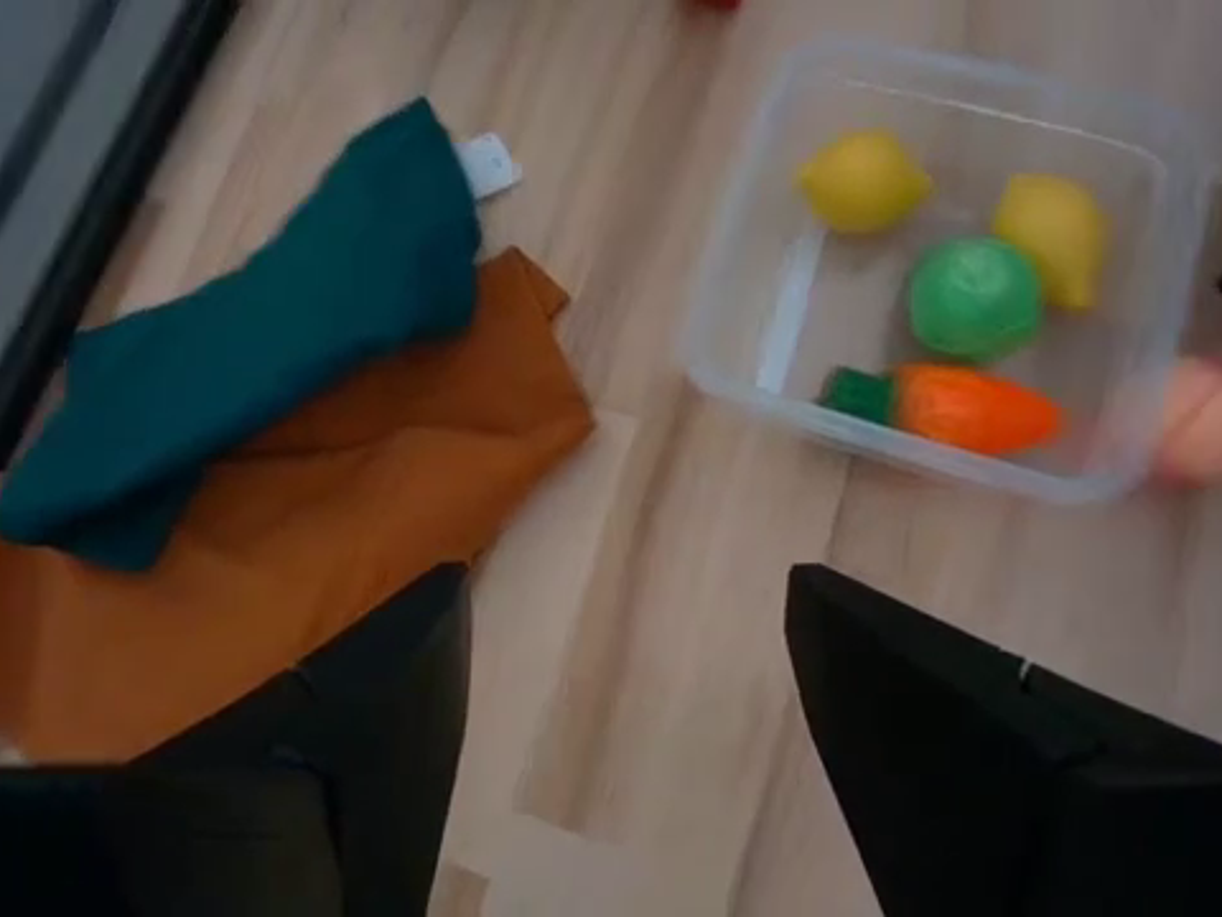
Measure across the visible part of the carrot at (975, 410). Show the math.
Physical span ≈ 6.3 cm
Edge pixels: (898, 388), (1057, 434)
Apparent span = √((1057 - 898)² + (434 - 388)²) = 166 px
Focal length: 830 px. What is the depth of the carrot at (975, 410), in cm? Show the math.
Depth = focal length × physical span / apparent span = 830 × 6.3 / 166 = 31.5 cm
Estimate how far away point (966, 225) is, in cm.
38.3
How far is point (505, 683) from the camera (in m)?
0.356
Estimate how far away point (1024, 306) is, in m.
0.325
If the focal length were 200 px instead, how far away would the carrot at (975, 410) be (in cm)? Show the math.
Depth = focal length × physical span / apparent span = 200 × 6.3 / 166 = 7.6 cm
